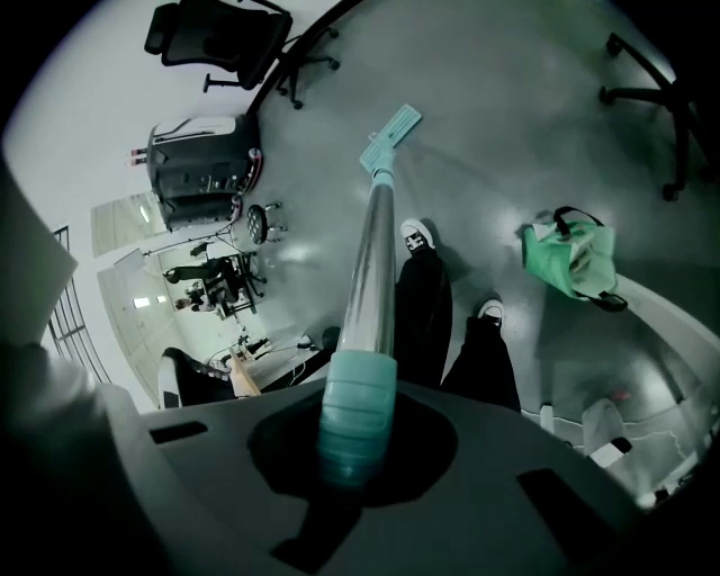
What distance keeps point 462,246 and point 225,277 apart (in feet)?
7.536

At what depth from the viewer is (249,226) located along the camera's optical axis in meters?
1.352

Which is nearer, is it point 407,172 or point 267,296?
point 407,172

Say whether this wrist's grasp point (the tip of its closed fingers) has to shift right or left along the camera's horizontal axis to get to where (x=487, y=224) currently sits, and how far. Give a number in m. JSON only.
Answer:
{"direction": "right", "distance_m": 0.502}

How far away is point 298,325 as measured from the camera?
1846mm

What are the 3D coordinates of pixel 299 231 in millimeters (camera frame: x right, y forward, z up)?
(-472, 1263, 467)

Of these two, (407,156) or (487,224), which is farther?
(407,156)

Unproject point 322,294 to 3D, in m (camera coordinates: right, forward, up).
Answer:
(-0.298, 1.343, -0.033)

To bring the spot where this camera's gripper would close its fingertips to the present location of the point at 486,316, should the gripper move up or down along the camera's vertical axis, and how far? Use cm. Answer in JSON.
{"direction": "down", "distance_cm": 5.6}

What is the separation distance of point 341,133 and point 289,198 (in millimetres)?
664

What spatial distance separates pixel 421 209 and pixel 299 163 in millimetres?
967

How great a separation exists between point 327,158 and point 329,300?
995mm

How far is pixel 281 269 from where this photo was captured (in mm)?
1657

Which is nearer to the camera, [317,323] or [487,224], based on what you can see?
[487,224]

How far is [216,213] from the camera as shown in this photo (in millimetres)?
1803

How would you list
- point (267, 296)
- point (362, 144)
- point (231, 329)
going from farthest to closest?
1. point (231, 329)
2. point (267, 296)
3. point (362, 144)

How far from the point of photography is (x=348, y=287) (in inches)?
44.42

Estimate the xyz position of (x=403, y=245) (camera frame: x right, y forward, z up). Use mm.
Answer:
(209, 782, 212)

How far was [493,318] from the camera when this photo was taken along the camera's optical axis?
0.580m

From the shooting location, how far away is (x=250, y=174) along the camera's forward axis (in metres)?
1.322

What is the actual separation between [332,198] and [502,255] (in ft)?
3.080

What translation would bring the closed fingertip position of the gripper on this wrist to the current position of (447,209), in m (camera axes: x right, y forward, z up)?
(0.369, 0.513, 0.385)

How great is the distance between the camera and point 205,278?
64.37 inches

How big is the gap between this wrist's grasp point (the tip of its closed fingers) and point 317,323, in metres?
1.520

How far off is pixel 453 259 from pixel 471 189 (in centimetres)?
29.4

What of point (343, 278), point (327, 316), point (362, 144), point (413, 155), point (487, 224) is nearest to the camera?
point (487, 224)

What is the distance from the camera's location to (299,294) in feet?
5.189
